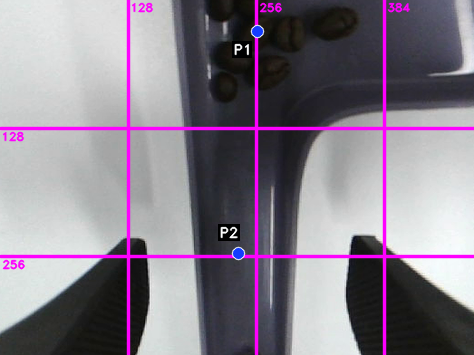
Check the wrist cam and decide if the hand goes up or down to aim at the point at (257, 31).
Go up to aim at the point at (257, 31).

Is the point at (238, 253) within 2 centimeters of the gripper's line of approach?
no

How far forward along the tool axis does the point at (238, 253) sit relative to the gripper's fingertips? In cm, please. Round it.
It's 5 centimeters.

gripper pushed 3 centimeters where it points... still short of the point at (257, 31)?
yes

